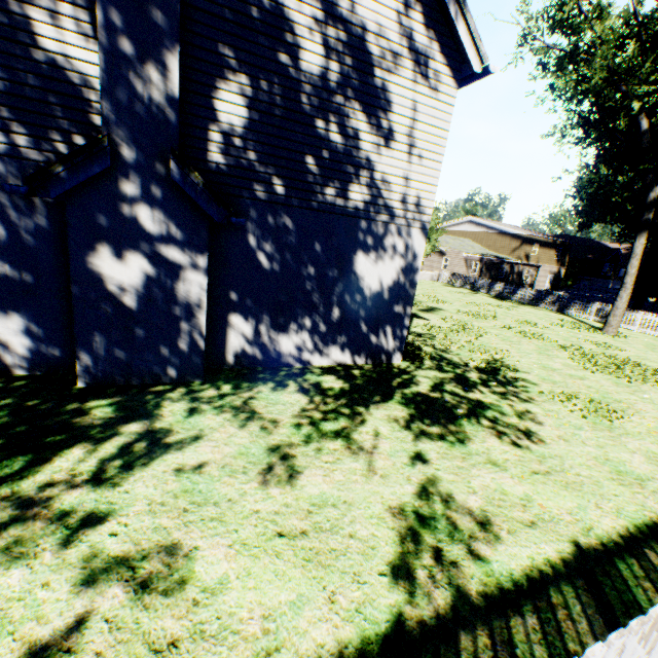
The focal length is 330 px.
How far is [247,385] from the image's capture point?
6539mm

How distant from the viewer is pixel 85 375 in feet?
18.5

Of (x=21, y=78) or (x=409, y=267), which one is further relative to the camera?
(x=409, y=267)

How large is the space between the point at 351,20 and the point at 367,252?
14.0 ft

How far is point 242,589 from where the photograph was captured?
9.37 ft

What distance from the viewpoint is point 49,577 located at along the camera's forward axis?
2.74 meters

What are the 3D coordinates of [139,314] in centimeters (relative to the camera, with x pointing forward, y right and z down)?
(566, -326, -26)

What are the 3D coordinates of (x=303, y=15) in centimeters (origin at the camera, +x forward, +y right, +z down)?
(579, -44, -551)

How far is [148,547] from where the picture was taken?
3.10 metres

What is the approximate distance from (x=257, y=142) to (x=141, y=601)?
6.63m

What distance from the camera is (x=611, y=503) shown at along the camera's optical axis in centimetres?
461

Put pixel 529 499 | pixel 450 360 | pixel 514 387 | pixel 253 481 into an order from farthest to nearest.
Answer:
pixel 450 360 > pixel 514 387 > pixel 529 499 > pixel 253 481

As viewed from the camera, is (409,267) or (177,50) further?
(409,267)

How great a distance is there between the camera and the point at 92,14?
15.7 feet

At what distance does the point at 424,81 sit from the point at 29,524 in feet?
30.9

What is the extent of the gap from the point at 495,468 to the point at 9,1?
9508 millimetres

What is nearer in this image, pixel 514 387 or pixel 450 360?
pixel 514 387

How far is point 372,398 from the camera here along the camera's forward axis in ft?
22.1

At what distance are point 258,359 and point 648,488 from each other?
7118 millimetres

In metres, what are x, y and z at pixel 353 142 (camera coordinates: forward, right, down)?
(6.77, 0.50, -3.84)

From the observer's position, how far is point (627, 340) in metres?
17.0

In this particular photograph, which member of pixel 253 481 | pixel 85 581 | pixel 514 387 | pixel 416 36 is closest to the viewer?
pixel 85 581

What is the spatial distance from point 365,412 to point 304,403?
114cm
